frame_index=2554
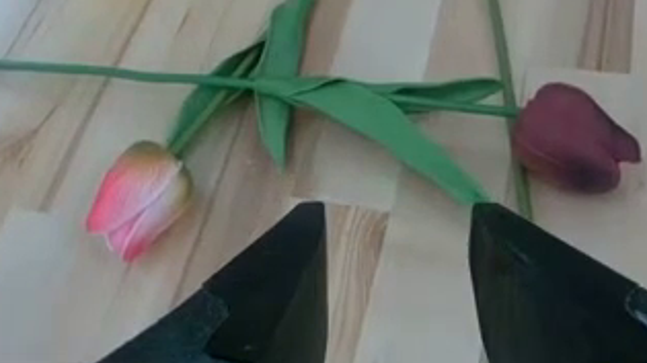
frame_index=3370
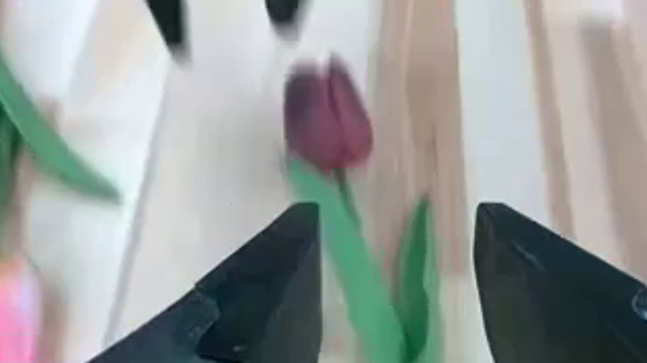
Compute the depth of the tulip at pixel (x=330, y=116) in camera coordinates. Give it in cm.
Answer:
25.3
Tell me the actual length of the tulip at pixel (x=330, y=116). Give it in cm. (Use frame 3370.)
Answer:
4.4
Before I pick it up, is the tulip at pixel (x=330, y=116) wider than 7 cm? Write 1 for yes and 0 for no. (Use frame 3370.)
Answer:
0
